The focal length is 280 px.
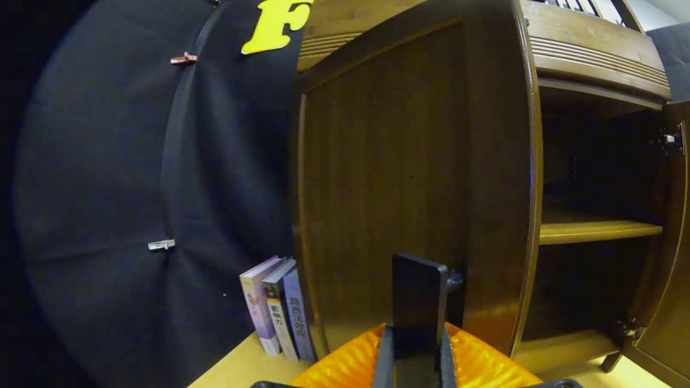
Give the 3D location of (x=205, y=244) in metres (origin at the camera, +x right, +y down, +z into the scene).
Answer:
(-0.526, 0.199, 0.886)

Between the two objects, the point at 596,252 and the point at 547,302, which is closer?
the point at 596,252

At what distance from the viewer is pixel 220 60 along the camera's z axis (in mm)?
816

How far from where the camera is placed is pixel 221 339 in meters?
0.90

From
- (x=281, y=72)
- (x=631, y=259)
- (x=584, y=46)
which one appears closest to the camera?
(x=584, y=46)

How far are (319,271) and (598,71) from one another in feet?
1.58

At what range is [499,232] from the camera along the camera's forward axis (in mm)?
114

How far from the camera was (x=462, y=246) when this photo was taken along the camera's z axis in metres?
0.14

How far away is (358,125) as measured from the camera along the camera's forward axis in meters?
0.22

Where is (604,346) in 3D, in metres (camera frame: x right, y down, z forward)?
(0.470, 0.349, 0.253)

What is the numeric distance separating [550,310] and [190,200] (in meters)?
1.17

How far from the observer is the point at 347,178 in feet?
0.80

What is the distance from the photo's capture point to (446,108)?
145 millimetres

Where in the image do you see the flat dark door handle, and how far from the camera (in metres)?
(418,330), 0.104 metres

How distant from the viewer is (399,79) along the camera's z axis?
177mm

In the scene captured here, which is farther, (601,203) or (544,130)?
(544,130)

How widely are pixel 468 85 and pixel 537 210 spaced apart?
0.286 ft

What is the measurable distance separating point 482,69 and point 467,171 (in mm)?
65
